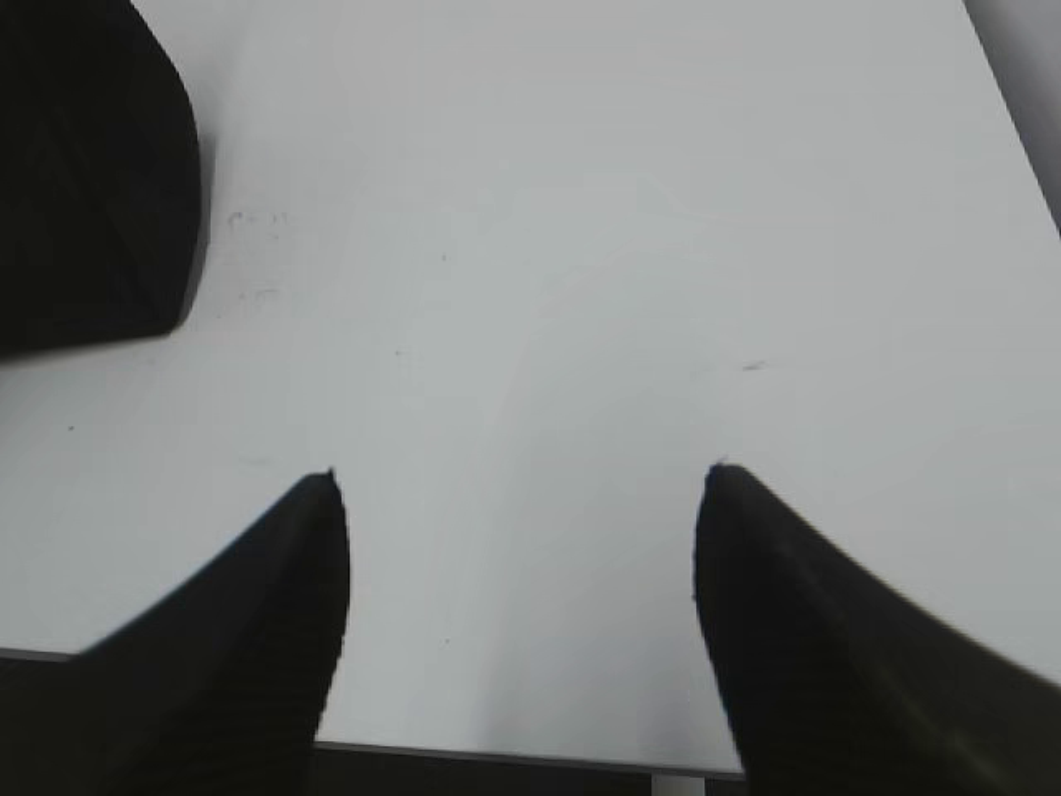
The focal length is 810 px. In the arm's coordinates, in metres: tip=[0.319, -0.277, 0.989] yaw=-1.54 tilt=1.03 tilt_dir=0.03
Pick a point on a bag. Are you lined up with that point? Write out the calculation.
Bag: at (83, 166)
Going straight down, the gripper lands at: (525, 768)
Gap right in the picture ~ -0.174 m
Gap up in the picture ~ 0.209 m
Picture right, in the arm's axes = (cos(yaw), sin(yaw)) = (cos(-1.54), sin(-1.54)) = (0.031, -1.000)
Picture up, in the arm's axes = (-sin(yaw), cos(yaw)) = (1.000, 0.031)
Move = gap right * picture right + gap up * picture up = -0.174 * (0.031, -1.000) + 0.209 * (1.000, 0.031) = (0.204, 0.180) m
Goal = tip + move = (0.319, -0.277) + (0.204, 0.180) = (0.523, -0.097) m
Distance to move = sqrt(0.204**2 + 0.180**2) = 0.272 m
Lined up (within 0.02 m)? 0.272 >= 0.02, so no
